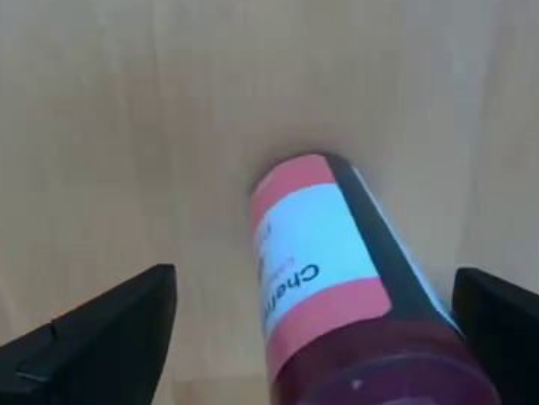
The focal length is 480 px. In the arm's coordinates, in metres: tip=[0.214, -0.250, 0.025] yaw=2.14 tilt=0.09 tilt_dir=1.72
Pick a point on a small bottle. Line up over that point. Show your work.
Small bottle: pixel (384, 398)
Spot straight below the gripper: (293, 224)
Gap right in the image: about 0.001 m
Gap up in the image: about 0.014 m (measured parallel to the ground, though from here the point appears below the landing spot)
Image right, in the arm's axes = (cos(yaw), sin(yaw)) = (cos(2.14), sin(2.14)) = (-0.539, 0.842)
Image up, in the arm's axes = (-sin(yaw), cos(yaw)) = (-0.842, -0.539)
Move = gap right * image right + gap up * image up = 0.001 * (-0.539, 0.842) + 0.014 * (-0.842, -0.539) = (-0.012, -0.007) m
Target = tip + move = (0.214, -0.250) + (-0.012, -0.007) = (0.202, -0.257) m
Distance to move = sqrt((-0.012)^2 + (-0.007)^2) = 0.014 m
Lined up already (within 0.02 m)? 0.014 < 0.02, so yes
